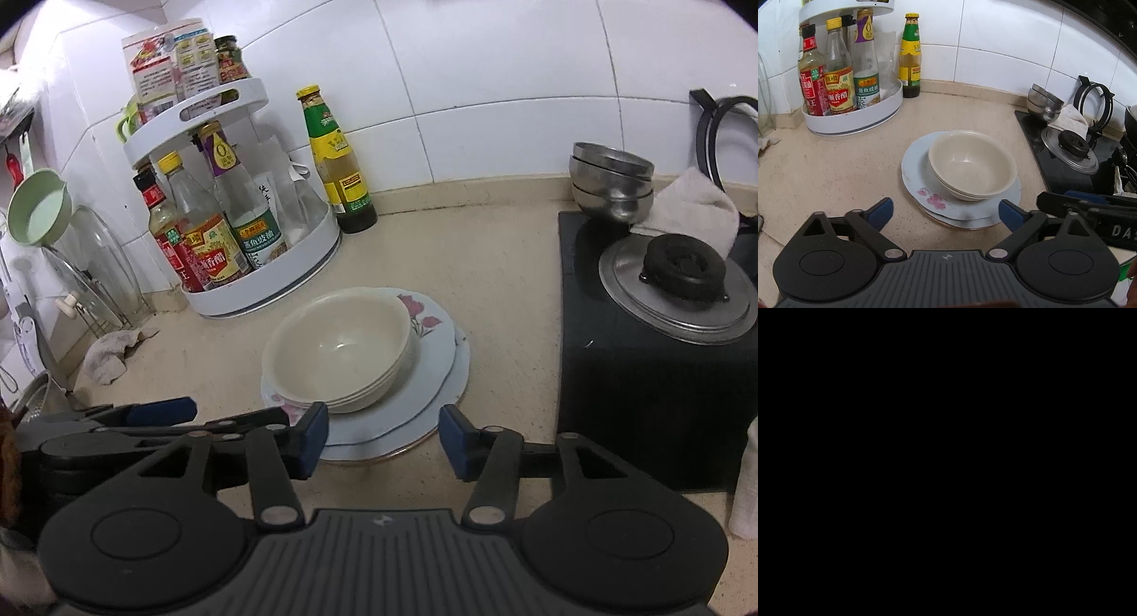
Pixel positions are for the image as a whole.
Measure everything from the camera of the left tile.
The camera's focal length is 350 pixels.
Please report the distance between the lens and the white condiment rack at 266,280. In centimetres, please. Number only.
47.4
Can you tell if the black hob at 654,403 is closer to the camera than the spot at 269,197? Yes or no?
yes
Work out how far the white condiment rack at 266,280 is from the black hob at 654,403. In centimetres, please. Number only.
46.9
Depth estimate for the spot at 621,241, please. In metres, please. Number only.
0.345
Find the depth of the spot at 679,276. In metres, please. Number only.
0.241
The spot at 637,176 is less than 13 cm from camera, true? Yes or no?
no
